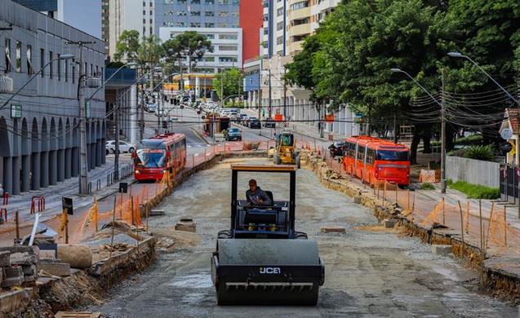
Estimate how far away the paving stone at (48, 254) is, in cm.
2375.0
